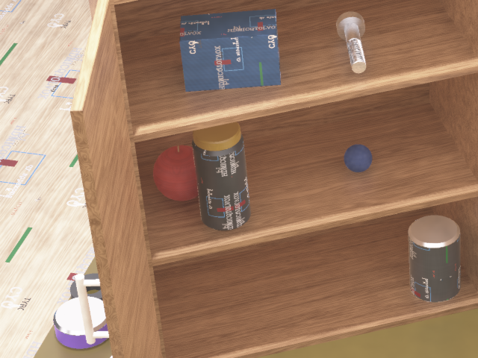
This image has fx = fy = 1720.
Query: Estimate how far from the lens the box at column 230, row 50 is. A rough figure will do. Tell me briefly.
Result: 7 ft, roughly.
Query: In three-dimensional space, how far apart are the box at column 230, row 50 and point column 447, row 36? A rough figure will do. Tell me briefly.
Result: Close to 1 ft.
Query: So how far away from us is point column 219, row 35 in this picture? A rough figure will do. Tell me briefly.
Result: 7 ft from the camera.
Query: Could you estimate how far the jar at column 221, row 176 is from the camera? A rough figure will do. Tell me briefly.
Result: About 7 ft.
